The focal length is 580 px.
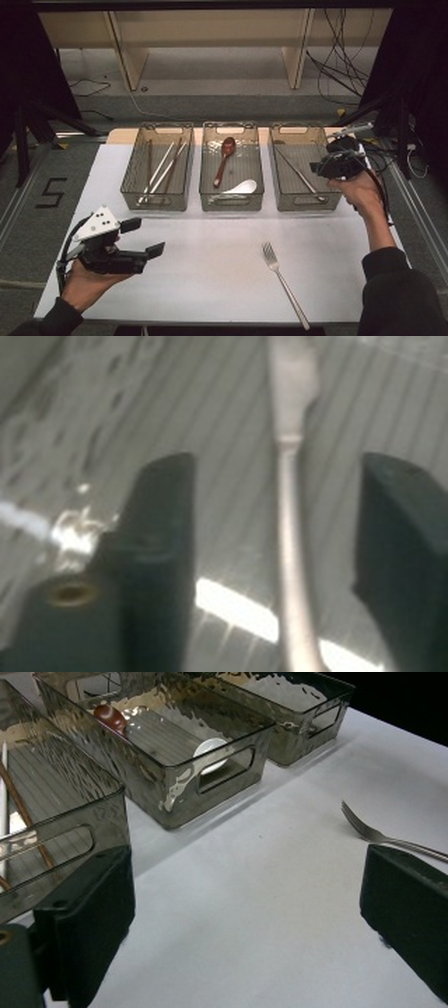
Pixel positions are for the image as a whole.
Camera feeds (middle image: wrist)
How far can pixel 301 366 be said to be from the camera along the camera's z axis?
26.4 centimetres

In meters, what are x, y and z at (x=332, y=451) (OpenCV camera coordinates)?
(0.047, -0.023, 0.249)

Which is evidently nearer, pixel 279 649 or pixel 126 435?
pixel 279 649

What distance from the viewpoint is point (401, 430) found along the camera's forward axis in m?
0.254

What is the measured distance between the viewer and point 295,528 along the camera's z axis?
0.755ft

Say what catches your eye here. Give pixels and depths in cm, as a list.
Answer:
- silver knife (287,501): 23.5 cm

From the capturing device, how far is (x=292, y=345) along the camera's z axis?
0.268 metres

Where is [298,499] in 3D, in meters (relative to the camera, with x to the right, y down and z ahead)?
(0.030, -0.003, 0.236)

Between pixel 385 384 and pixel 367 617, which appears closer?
pixel 367 617

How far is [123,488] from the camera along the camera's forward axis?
0.238 m

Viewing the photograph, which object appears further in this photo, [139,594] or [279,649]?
[279,649]

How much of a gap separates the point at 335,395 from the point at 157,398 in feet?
0.263

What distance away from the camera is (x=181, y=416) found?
25.2 cm

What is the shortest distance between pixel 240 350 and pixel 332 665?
0.144m

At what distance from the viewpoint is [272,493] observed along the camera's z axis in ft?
0.788

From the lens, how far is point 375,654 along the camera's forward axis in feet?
0.704

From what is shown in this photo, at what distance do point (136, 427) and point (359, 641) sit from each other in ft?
0.412

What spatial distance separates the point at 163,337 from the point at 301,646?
0.475 ft
